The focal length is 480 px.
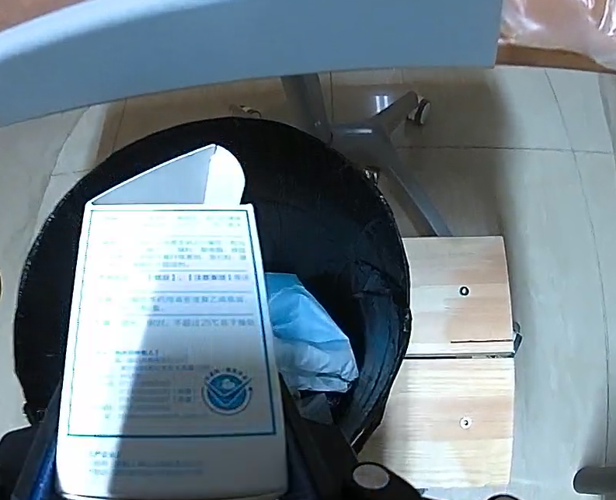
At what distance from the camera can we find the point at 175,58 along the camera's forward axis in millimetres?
136

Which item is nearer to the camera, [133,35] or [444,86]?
[133,35]

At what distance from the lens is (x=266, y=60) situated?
137 mm

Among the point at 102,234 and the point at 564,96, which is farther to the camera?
the point at 564,96

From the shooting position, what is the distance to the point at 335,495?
0.251 feet

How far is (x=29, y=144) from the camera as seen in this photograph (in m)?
1.190

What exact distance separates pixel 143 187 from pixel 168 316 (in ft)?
0.139

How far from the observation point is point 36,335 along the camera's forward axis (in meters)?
0.263

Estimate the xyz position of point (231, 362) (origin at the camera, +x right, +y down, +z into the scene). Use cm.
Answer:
(-1.5, 2.3, 9.7)

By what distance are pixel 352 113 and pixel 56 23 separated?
103.6 cm

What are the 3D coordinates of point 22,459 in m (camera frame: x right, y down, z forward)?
(-0.051, 0.040, 0.071)

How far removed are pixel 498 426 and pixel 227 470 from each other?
0.404 meters

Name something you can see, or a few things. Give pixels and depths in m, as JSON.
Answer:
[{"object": "medicine box", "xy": [174, 343], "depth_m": 0.097}]

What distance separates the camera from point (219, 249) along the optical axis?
113 mm

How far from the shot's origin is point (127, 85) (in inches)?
5.74

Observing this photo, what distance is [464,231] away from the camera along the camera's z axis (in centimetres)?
95.4

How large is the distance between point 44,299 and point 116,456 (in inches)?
9.36
